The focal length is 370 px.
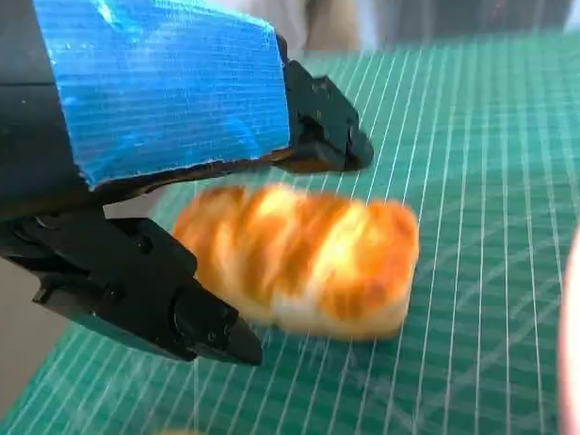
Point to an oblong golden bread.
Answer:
(300, 266)

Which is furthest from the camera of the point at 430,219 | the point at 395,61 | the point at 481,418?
the point at 395,61

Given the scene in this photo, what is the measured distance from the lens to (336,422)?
0.438 feet

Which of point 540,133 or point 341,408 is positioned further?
point 540,133

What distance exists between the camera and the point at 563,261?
0.493 ft

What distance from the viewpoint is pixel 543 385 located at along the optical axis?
0.406 feet

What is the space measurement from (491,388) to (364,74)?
0.807 feet

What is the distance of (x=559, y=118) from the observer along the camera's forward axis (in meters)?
0.205

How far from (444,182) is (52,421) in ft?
0.734

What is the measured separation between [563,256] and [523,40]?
7.70 inches

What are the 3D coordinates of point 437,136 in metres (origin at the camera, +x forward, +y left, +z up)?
(0.225, -0.090, 0.050)

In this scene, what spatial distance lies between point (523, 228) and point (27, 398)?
0.815 feet

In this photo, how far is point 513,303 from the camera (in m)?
0.144

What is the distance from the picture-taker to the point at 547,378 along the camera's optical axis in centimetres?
12.5

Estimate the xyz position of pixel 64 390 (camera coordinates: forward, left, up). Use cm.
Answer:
(17.5, 10.8, -8.3)

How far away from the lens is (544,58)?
24.6 centimetres

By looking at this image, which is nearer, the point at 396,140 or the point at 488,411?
the point at 488,411

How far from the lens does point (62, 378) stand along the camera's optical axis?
0.180 metres
